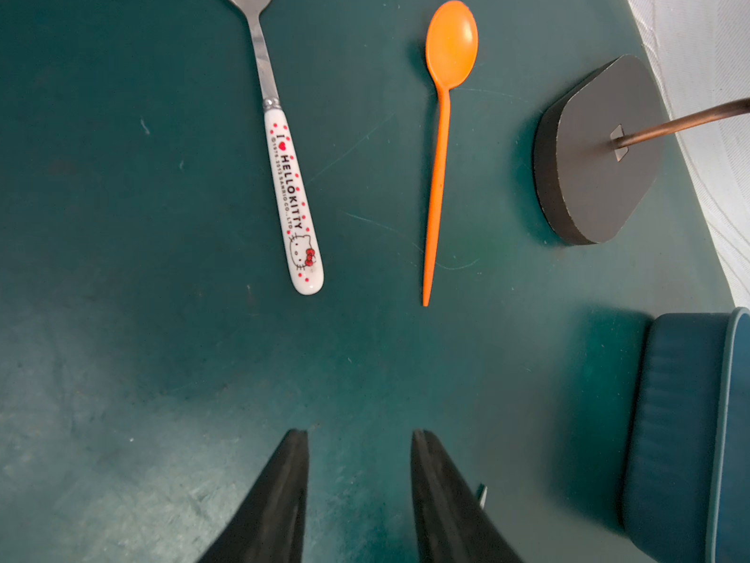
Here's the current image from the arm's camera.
### How far is the printed white handle at (298,232) from the tool's pointing line, up or down, in the wrist camera image? (in centimeters)
3.6 cm up

### Quick one: lateral offset from the jaws to the printed white handle at (298,232)? (in centimeters)
2.9 cm left

### The orange spoon at (453,25): lateral and vertical shift needed to align the TCP? (in centimeters)
5.6 cm right / 12.5 cm up

### After going 30 cm forward, am I still short of the orange spoon at (453,25)?
No

